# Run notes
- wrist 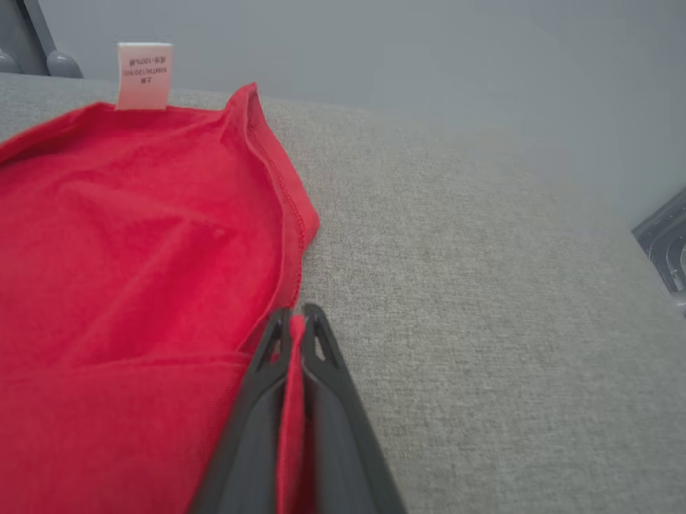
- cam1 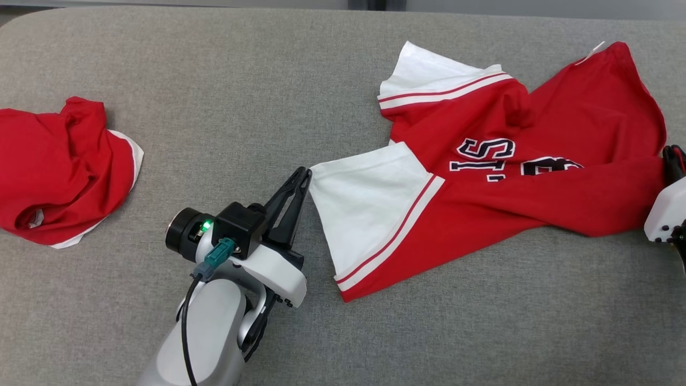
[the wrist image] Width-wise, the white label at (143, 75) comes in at 2.2 cm.
